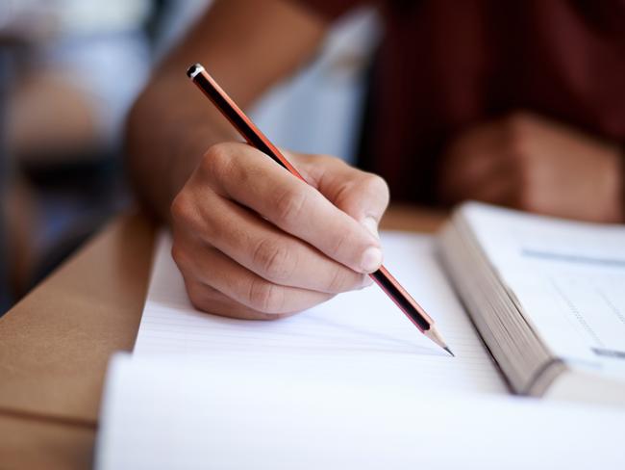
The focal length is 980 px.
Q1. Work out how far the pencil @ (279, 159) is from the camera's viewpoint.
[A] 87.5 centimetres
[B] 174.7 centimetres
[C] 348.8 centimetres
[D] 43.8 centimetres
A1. [D]

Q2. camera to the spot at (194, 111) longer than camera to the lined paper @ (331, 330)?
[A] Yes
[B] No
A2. [A]

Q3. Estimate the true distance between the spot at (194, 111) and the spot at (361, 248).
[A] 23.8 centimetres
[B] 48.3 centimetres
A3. [A]

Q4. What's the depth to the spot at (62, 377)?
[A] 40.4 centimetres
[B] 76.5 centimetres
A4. [A]

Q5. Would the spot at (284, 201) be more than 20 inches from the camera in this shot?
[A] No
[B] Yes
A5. [A]

